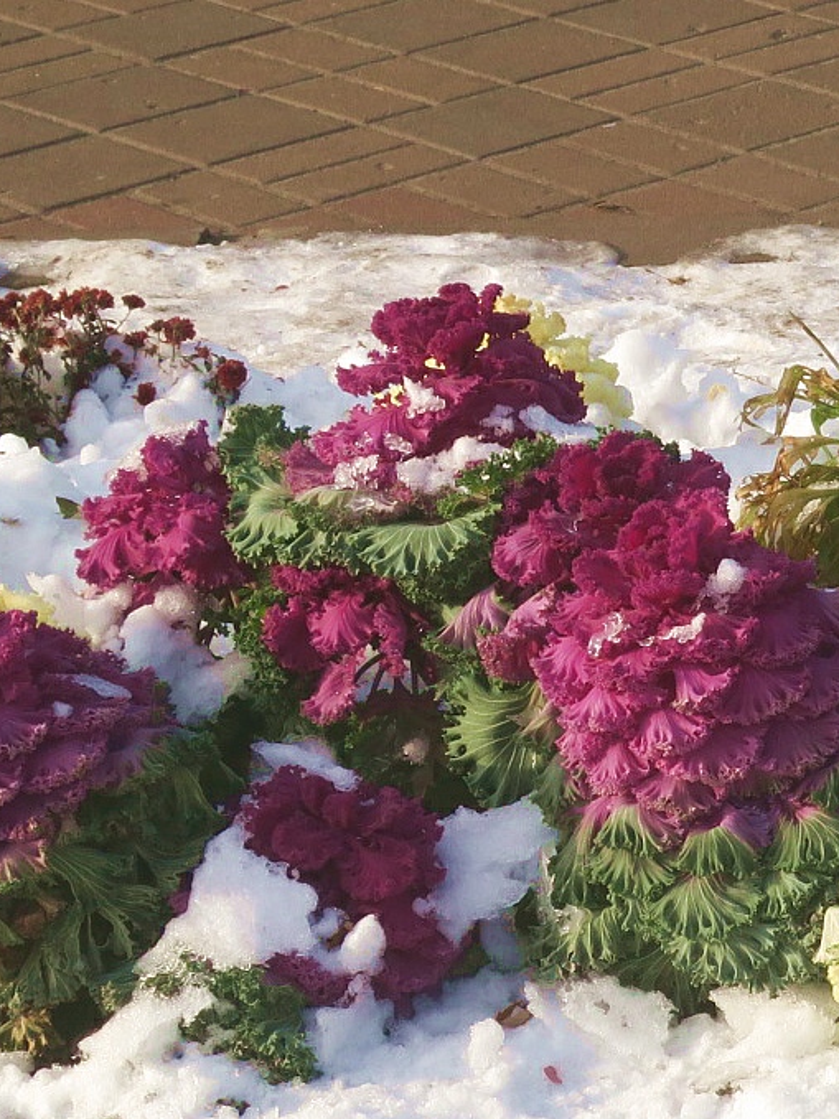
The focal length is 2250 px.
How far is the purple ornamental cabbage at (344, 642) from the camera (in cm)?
347.9
